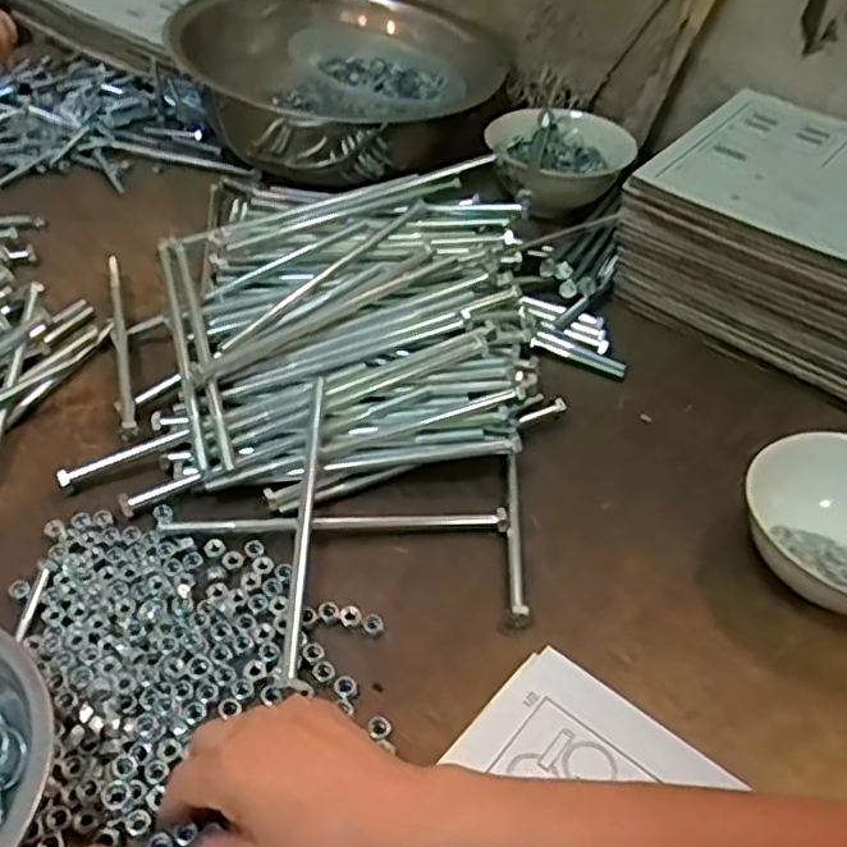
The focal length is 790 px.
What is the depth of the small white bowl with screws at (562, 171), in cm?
80.1
